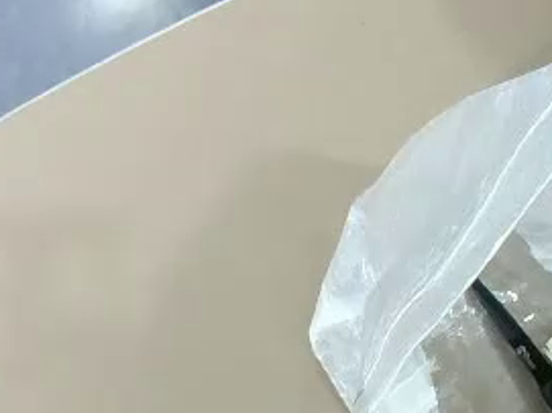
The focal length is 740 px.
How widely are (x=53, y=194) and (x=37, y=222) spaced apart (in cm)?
1.8

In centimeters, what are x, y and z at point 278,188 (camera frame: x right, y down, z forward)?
(0.1, -1.0, 40.3)

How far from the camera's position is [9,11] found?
4.453 feet

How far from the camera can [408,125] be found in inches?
16.20

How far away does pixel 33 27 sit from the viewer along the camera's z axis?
4.456 ft

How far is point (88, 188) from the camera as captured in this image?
1.296 ft

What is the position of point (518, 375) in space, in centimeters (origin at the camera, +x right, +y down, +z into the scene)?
(13.2, 9.2, 38.1)

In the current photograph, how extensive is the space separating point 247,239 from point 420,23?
0.525 feet

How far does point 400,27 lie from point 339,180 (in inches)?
3.82

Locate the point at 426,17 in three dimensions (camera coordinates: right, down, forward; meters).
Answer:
(0.086, -0.112, 0.418)

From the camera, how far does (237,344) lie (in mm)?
394

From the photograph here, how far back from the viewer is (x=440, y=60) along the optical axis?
1.366 ft

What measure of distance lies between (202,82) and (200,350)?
0.480 feet

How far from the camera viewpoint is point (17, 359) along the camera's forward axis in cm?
38.4

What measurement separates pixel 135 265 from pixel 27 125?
0.325 feet

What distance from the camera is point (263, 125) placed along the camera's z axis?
40.6 centimetres

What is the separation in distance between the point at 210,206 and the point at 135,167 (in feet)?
0.15

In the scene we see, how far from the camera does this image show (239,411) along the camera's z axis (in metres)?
0.39
